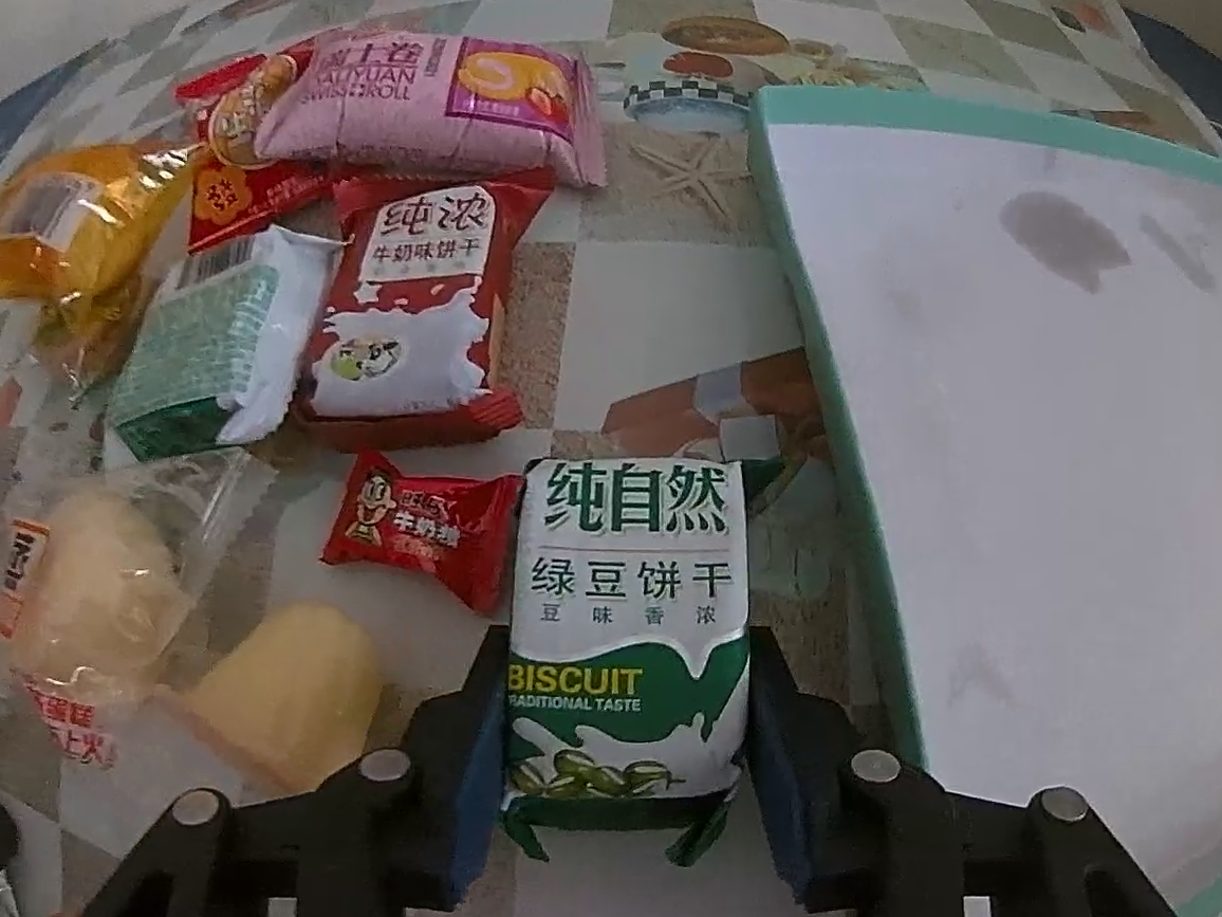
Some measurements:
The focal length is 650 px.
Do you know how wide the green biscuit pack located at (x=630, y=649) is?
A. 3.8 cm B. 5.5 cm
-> A
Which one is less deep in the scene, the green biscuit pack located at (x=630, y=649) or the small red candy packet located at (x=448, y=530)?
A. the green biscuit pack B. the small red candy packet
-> A
